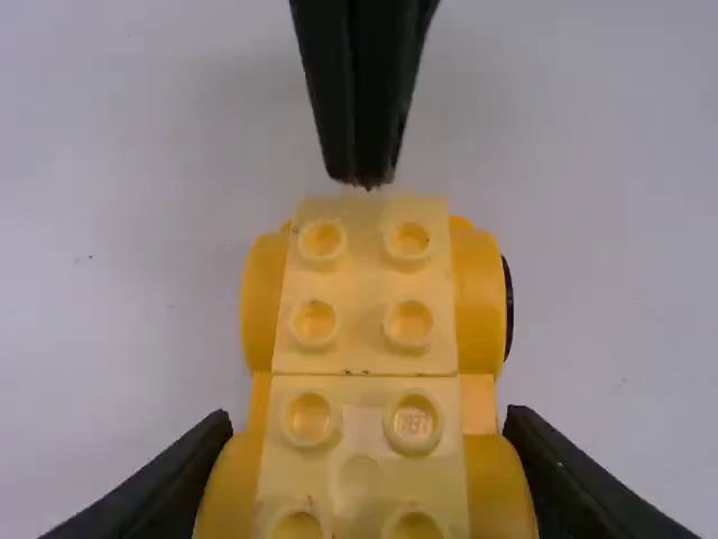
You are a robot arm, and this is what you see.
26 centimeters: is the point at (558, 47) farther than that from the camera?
No.
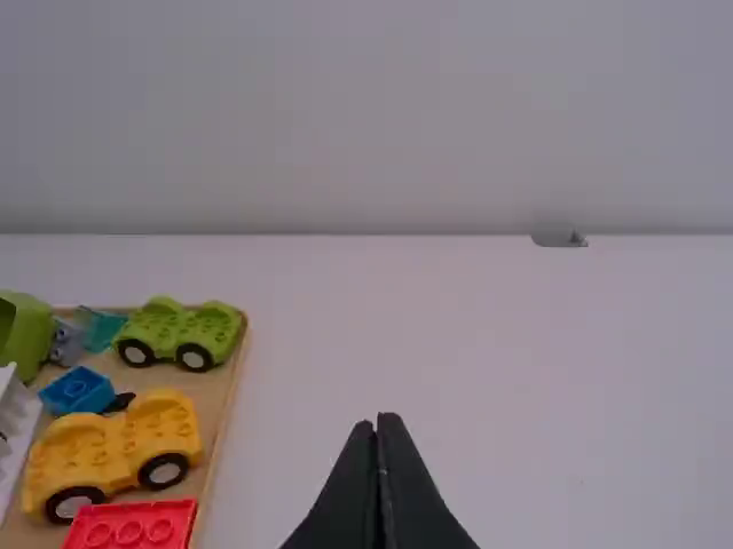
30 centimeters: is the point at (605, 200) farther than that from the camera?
Yes.
